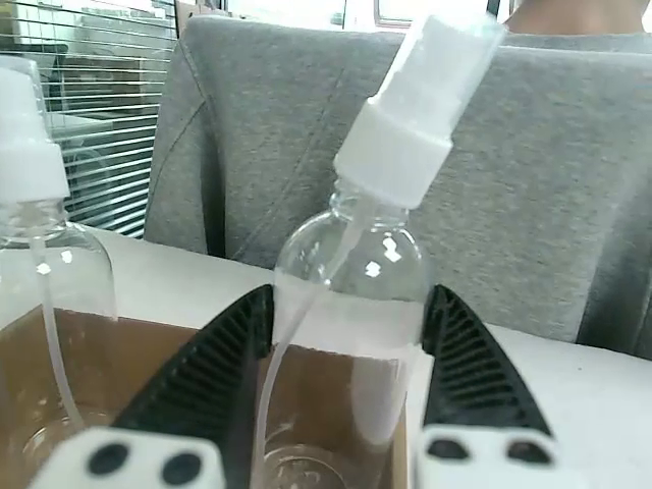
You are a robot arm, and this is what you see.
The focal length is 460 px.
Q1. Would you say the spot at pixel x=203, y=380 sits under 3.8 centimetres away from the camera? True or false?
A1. False

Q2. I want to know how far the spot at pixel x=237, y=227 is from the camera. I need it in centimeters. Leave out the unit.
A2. 38.1

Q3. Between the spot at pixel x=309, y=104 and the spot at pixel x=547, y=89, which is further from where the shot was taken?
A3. spot at pixel x=309, y=104

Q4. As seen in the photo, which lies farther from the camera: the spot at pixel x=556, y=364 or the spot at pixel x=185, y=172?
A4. spot at pixel x=185, y=172

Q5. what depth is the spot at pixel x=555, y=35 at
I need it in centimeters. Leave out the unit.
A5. 35.7

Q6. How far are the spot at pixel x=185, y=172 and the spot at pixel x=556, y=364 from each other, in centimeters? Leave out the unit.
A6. 32.3

